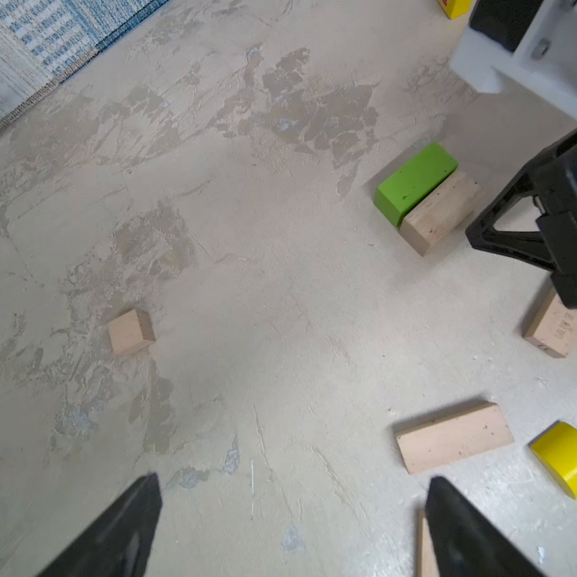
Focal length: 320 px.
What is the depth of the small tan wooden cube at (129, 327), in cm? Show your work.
True size ≈ 3.5 cm
Edge pixels: (125, 312), (136, 351)
Size in pixels = √((136 - 125)² + (351 - 312)²) = 41 px
Depth = focal length · true size / size in pixels = 320 · 3.5 / 41 = 27.3 cm
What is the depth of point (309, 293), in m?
0.285
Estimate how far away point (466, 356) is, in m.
0.251
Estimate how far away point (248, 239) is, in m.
0.308
